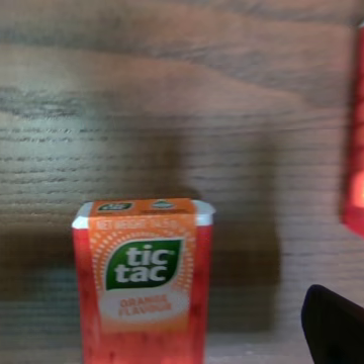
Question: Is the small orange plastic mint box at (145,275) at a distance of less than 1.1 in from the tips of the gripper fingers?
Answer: Yes.

